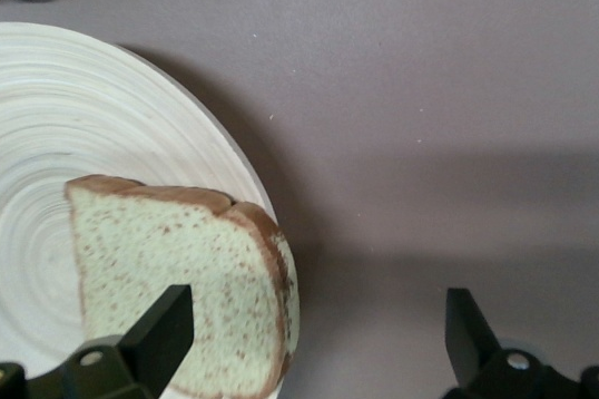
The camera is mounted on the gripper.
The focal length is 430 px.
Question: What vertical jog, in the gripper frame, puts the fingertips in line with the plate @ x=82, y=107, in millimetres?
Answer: It's 69 millimetres up.

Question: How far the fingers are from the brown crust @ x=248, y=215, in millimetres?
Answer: 55 millimetres away.

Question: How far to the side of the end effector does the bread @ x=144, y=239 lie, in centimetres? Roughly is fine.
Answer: Just about 9 centimetres to the left.

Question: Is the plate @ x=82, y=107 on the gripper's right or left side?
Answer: I'd say left.

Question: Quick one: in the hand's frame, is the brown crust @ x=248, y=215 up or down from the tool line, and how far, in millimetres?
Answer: Move the gripper 21 millimetres up.

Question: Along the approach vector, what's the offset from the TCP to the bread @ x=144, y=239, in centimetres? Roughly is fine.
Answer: 5 centimetres from the fingertips.

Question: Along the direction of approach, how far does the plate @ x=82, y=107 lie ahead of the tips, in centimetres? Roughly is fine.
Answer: The plate @ x=82, y=107 is 7 centimetres ahead.

